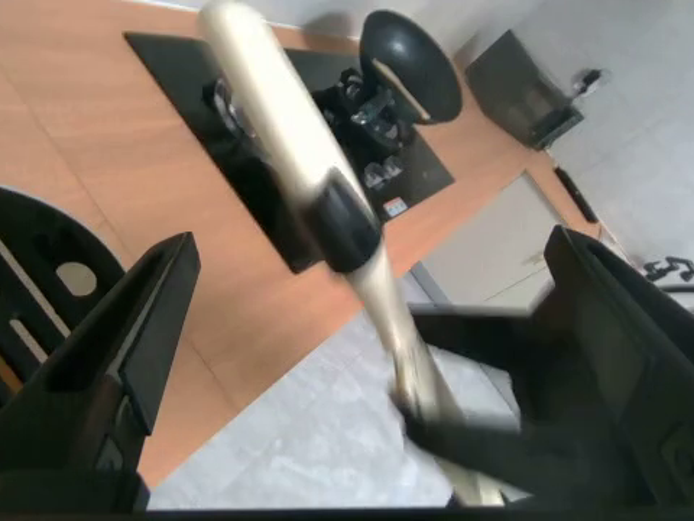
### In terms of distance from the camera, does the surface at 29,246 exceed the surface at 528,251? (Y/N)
N

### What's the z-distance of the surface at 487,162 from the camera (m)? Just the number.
1.51

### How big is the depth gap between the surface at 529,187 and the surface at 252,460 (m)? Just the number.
0.52

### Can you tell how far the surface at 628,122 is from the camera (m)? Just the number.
1.92

